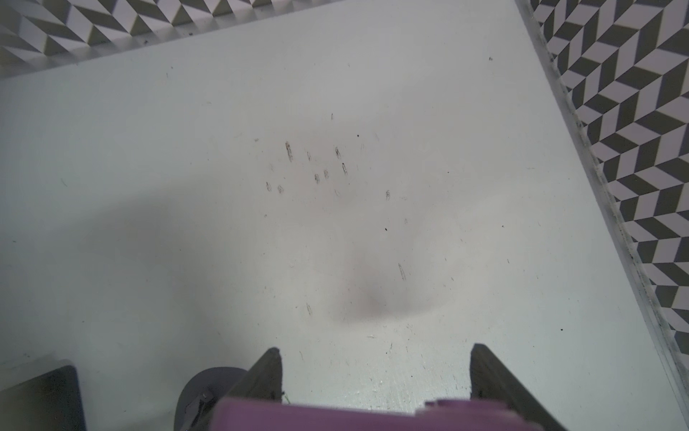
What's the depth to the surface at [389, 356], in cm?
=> 23.2
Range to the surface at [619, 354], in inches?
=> 9.4
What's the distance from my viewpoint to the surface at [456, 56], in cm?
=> 29.3
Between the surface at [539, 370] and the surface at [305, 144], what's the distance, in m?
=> 0.322
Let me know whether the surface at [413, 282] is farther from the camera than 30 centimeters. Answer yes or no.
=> No
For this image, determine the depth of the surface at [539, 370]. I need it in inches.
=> 9.2
